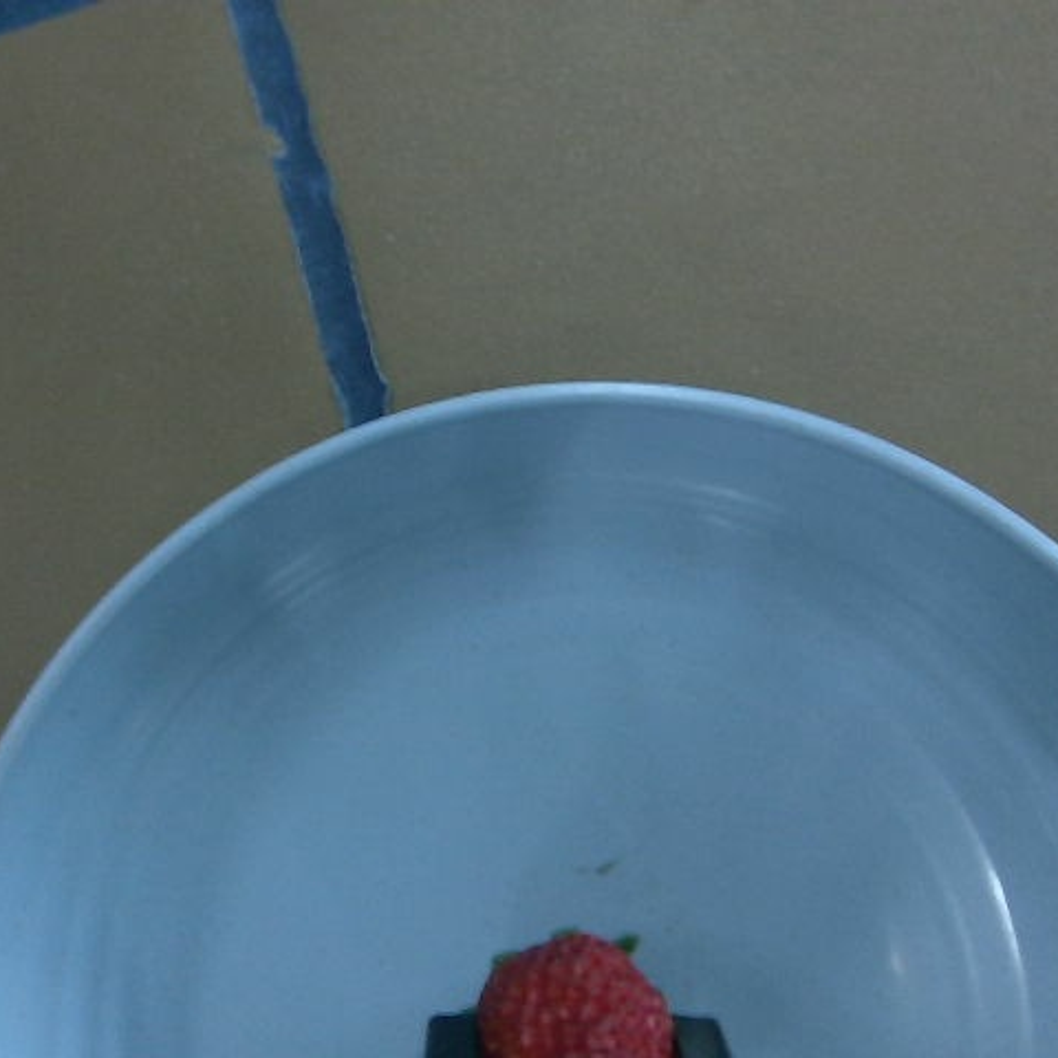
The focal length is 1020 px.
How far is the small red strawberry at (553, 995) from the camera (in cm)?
13.1
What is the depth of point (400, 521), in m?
0.167
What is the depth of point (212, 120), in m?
0.193
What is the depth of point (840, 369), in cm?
17.9
